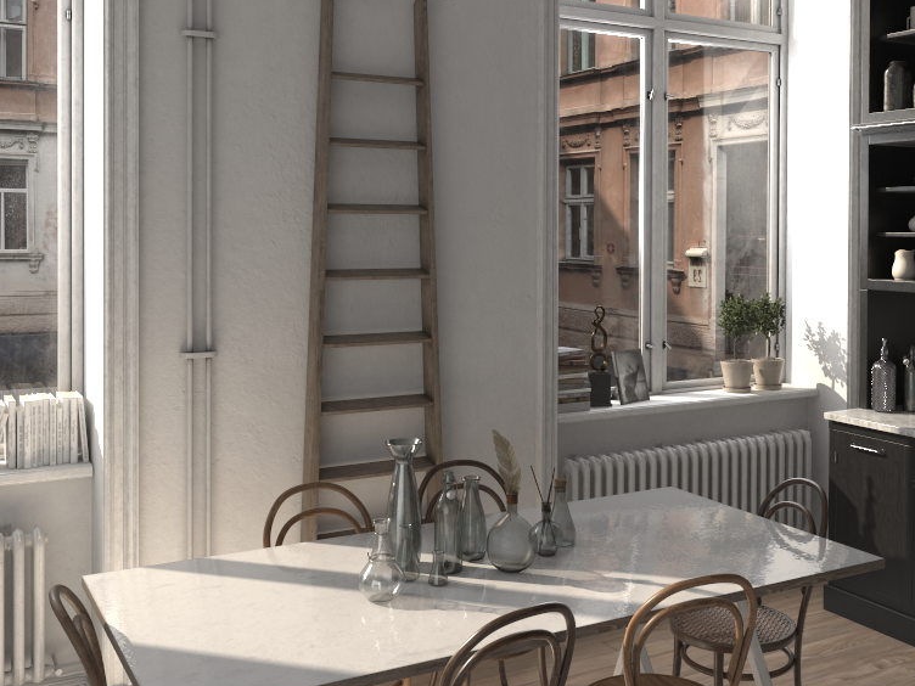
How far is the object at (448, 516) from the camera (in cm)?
327.2
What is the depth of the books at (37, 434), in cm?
400.2
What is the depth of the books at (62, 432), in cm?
405.2
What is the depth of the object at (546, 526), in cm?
344.1
